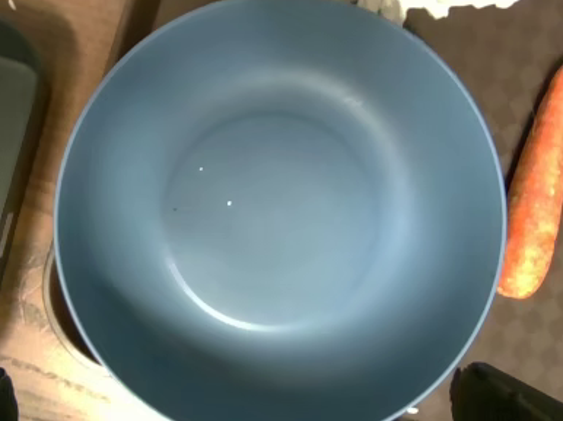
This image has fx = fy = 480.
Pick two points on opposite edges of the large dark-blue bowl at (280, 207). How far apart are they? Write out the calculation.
Physical size ≈ 19.6 cm
Opposite edges: (71, 142), (490, 299)
Apparent size = √((490 - 71)² + (299 - 142)²) = 447 px
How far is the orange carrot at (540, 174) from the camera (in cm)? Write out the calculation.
Physical size ≈ 12.8 cm
Opposite edges: (517, 298), (561, 66)
Apparent size = √((561 - 517)² + (298 - 66)²) = 236 px
Distance from the camera = focal length · physical size / apparent size = 480 · 12.8 / 236 = 26.0 cm
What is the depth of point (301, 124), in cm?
25.1
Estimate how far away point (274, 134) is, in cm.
25.0
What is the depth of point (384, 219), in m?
0.255
